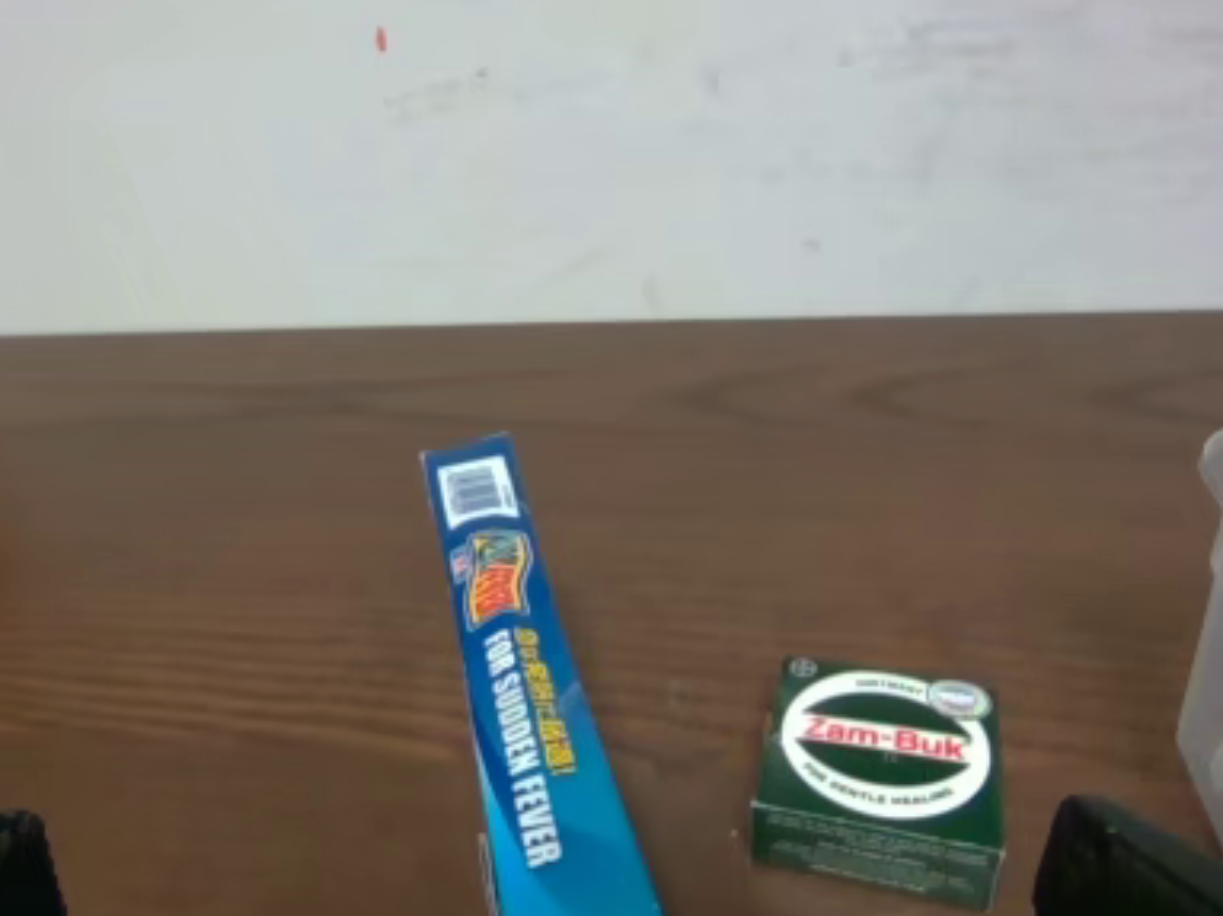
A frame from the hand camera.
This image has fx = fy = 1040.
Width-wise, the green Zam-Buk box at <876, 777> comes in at 6.2 cm.
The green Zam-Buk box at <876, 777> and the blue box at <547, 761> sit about 12.9 cm from each other.
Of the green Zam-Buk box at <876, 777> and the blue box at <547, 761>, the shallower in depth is the blue box.
